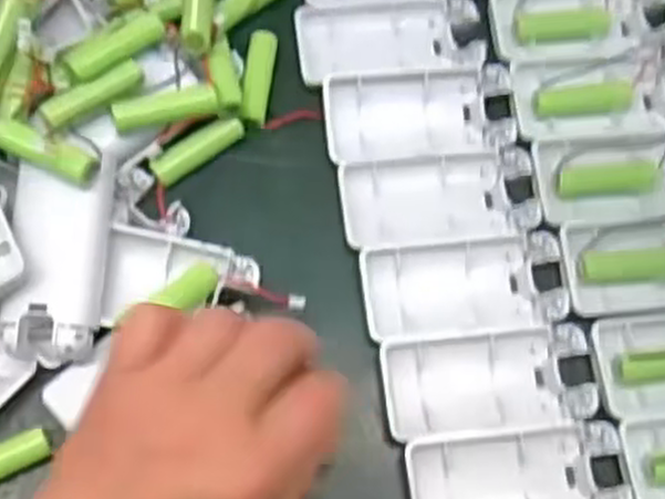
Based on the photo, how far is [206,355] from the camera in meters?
0.31

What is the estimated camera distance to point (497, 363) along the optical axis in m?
0.41

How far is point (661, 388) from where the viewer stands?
0.41m

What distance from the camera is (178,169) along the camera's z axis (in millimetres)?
418

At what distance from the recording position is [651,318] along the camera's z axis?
1.365ft

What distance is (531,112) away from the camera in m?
0.45

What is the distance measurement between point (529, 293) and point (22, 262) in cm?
23.2

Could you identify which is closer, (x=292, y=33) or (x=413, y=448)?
(x=413, y=448)

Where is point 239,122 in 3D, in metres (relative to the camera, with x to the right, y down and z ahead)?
(-0.046, -0.063, 0.427)

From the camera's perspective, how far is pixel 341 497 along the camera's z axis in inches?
15.37

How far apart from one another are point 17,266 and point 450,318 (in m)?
0.20

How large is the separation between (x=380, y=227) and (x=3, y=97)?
188 mm

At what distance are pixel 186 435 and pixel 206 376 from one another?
21 mm

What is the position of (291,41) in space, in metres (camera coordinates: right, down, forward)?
(-0.022, -0.108, 0.449)

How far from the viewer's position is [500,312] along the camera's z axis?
42.1cm

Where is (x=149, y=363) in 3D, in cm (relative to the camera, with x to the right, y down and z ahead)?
(-6.4, 4.0, 30.3)

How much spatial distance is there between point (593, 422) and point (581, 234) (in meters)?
0.09

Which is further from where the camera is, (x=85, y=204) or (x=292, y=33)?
(x=292, y=33)

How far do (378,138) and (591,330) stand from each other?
140 millimetres

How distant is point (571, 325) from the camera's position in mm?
408
